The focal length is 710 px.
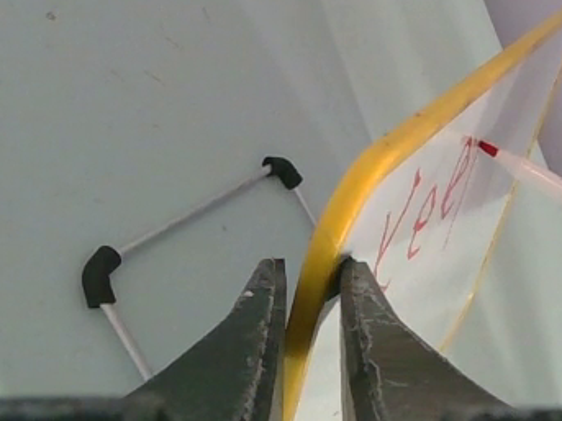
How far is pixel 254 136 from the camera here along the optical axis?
404 mm

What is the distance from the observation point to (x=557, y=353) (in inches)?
24.37

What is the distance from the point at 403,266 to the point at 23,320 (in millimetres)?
148

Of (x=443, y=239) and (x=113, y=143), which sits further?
(x=113, y=143)

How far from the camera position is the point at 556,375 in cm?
59.9

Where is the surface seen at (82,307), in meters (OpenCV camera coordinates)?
(-0.079, 0.039, 0.290)

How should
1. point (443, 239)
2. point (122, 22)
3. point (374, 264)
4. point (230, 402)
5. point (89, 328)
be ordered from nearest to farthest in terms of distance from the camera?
1. point (230, 402)
2. point (374, 264)
3. point (443, 239)
4. point (89, 328)
5. point (122, 22)

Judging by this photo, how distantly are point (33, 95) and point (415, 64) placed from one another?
0.372m

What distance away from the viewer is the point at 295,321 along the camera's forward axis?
0.479 feet

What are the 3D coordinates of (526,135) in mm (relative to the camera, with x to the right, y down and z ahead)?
(108, -33, 303)

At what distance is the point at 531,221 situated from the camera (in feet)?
2.204

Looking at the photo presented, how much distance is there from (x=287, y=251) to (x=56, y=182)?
13.9 centimetres

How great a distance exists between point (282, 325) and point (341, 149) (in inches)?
14.23

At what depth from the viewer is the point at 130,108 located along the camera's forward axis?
13.48 inches

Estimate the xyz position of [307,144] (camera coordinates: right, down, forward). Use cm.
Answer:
(1.7, -4.1, 44.0)

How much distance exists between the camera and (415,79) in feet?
1.921

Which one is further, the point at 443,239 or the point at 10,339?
the point at 10,339

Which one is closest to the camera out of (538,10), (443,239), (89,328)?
(443,239)

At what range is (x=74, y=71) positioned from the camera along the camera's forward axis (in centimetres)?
32.4

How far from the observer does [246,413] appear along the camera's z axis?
0.237 feet

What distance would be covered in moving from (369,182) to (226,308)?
0.214 metres

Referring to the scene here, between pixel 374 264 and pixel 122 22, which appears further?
pixel 122 22

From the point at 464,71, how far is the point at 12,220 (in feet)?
1.649
